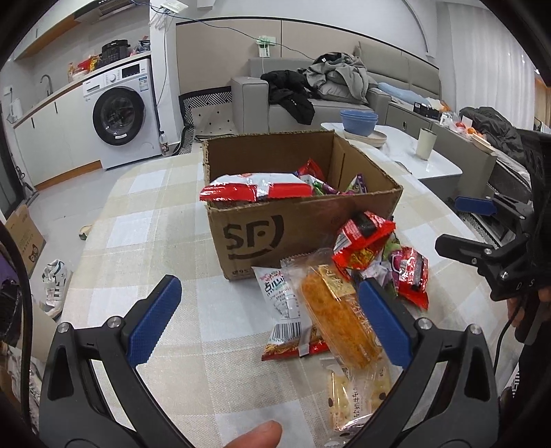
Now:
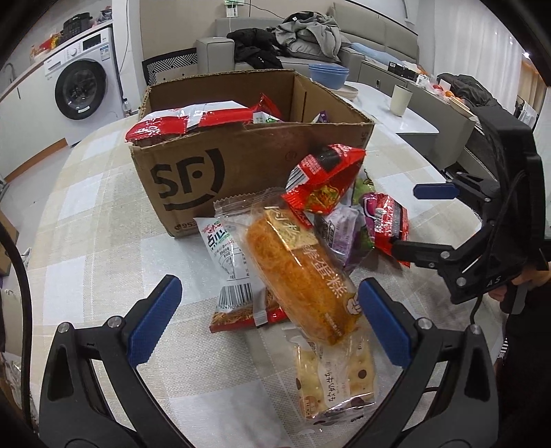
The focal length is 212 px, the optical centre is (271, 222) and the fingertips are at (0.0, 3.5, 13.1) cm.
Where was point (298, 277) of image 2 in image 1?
[341, 317]
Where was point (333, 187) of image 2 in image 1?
[369, 250]
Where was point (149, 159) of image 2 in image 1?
[224, 219]
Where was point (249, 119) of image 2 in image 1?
[308, 194]
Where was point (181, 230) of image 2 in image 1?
[237, 275]
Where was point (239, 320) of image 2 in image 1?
[286, 351]
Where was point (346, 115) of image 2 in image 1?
[379, 180]
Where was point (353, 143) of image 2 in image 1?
[384, 207]
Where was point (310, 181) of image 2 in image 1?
[352, 245]
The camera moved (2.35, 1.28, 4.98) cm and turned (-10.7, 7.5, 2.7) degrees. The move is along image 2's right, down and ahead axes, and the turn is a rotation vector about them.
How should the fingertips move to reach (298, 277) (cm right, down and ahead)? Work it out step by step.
Same point in image 1: (341, 317)
Lens distortion: too large to triangulate
Estimated depth: about 12.5 cm
Right of the camera = (x - centre x) * depth / focal length = (298 - 271) * 12.5 / 212 = 1.6 cm
Down from the camera = (y - centre y) * depth / focal length = (277 - 222) * 12.5 / 212 = 3.2 cm
Offset = (right, down, depth) - fingertips = (1.6, 3.2, 12.5) - (0.0, 3.5, 13.1) = (1.6, -0.3, -0.6) cm
If I closed now, would that point be between the fingertips? yes
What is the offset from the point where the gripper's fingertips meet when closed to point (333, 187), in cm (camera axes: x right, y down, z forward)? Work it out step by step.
Same point in image 1: (369, 250)
Lens distortion: too large to triangulate
Estimated depth: about 15.2 cm
Right of the camera: about 4.6 cm
Down from the camera: about -2.6 cm
Offset = (right, down, depth) - fingertips = (4.6, -2.6, 15.2) - (0.0, 3.5, 13.1) = (4.6, -6.1, 2.1) cm
If I closed now, would that point be between the fingertips? no
